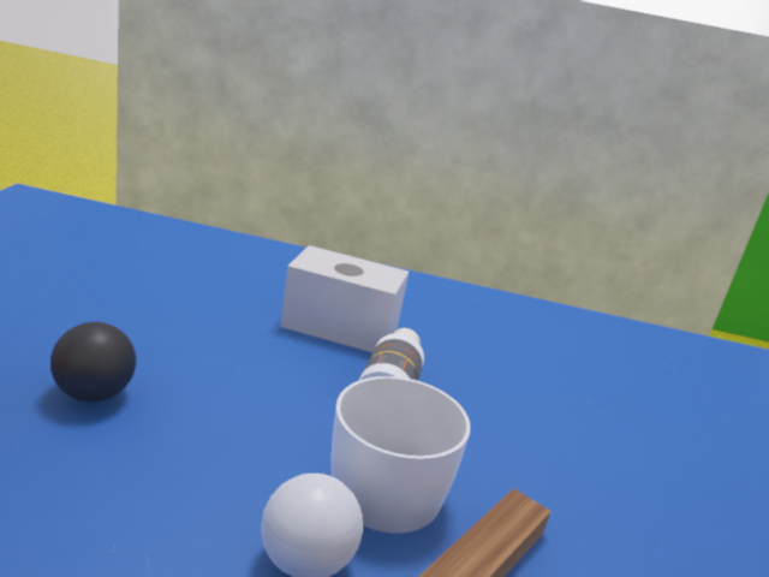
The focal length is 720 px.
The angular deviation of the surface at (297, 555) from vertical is 7°.
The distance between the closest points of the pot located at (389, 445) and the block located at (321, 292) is 0.16 m.
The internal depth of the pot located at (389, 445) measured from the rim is 0.07 m.
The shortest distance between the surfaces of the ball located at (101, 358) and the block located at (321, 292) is 0.18 m.
